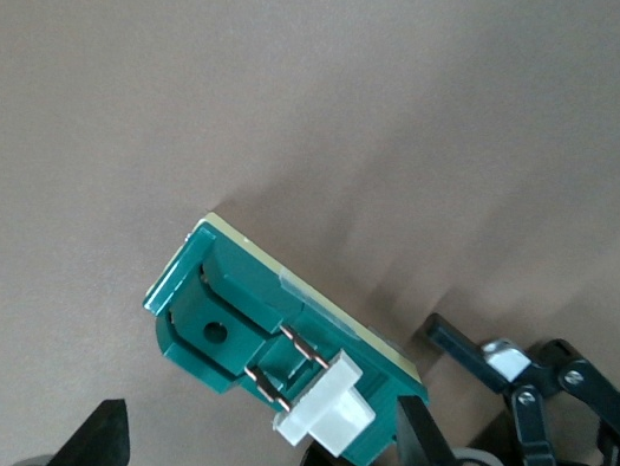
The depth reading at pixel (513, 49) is 183 millimeters.
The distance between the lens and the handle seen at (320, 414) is 168 millimeters.
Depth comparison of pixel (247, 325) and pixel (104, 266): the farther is pixel (104, 266).
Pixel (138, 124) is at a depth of 191 millimeters.
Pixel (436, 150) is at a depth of 193 millimeters.
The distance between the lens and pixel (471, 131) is 191 millimeters.
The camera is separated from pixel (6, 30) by 183 millimeters.
